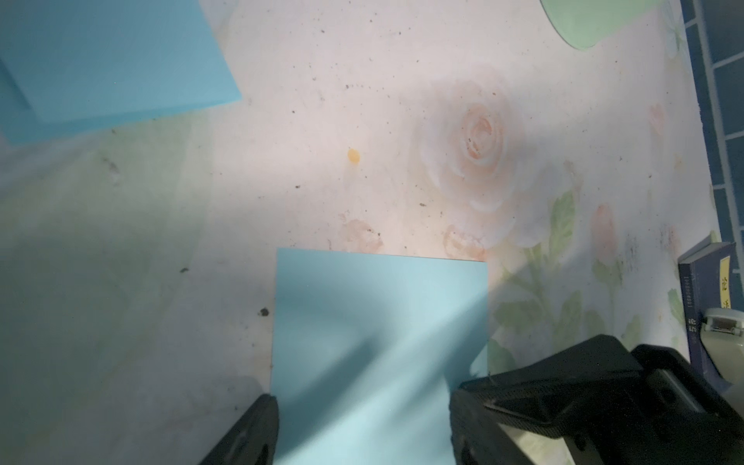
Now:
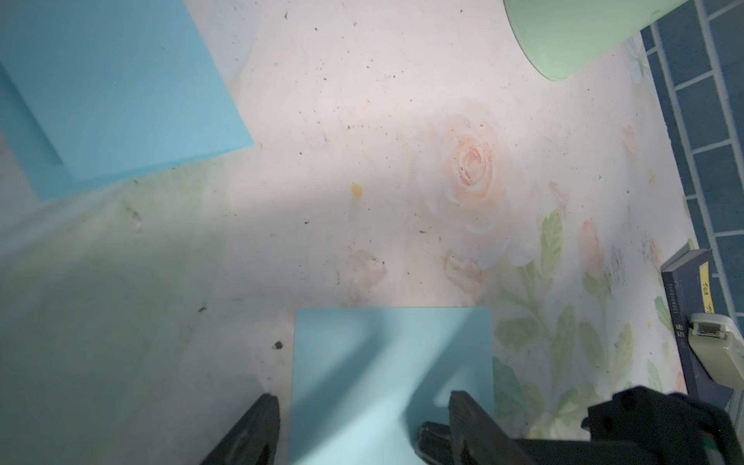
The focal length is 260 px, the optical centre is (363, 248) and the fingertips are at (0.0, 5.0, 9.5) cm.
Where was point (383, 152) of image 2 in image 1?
[384, 116]
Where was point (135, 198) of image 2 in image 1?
[112, 149]
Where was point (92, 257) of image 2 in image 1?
[67, 208]
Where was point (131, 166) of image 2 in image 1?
[105, 112]
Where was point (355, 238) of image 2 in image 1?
[349, 207]
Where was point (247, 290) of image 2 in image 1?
[231, 253]
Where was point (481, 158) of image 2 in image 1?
[492, 129]
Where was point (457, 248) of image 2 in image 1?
[459, 225]
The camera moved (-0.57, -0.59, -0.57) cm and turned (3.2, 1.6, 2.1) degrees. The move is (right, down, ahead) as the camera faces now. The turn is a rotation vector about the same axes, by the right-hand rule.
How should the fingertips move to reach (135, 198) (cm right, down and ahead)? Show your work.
In image 1: (112, 149)
Lens distortion: small
Without the rotation = (112, 149) rotated by (-3.2, -1.6, -2.1) degrees = (99, 172)
Shift in x = 99 - 135 = -36 px
Pixels from centre = 99 - 363 = -264 px
Depth = (focal length * move right - pixels from centre * move ahead) / shift = (260 * (-0.57) - (-264) * (-0.57)) / (-36) = (-148.2 - 150.48) / (-36) = -298.68 / (-36) = 8.3 cm
Right of the camera = (x - centre x) * depth / focal length = (135 - 363) * 8.3 / 260 = -7.3 cm
Down from the camera = (y - centre y) * depth / focal length = (198 - 248) * 8.3 / 260 = -1.6 cm
Offset = (right, down, depth) - fingertips = (-7.3, -1.6, 8.3) - (0.0, 5.0, 9.5) = (-7.3, -6.6, -1.2) cm
Would the fingertips close on that exact spot? no
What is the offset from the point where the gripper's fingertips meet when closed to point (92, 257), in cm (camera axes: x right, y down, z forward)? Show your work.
In image 1: (67, 208)
Lens distortion: small
Without the rotation = (67, 208) rotated by (-3.2, -1.6, -2.1) degrees = (51, 233)
Shift in x = 51 - 92 = -41 px
Pixels from centre = 51 - 363 = -312 px
Depth = (focal length * move right - pixels from centre * move ahead) / shift = (260 * (-0.57) - (-312) * (-0.57)) / (-41) = (-148.2 - 177.84) / (-41) = -326.04 / (-41) = 8.0 cm
Right of the camera = (x - centre x) * depth / focal length = (92 - 363) * 8.0 / 260 = -8.3 cm
Down from the camera = (y - centre y) * depth / focal length = (257 - 248) * 8.0 / 260 = 0.3 cm
Offset = (right, down, depth) - fingertips = (-8.3, 0.3, 8.0) - (0.0, 5.0, 9.5) = (-8.3, -4.7, -1.5) cm
Would the fingertips close on that exact spot? no
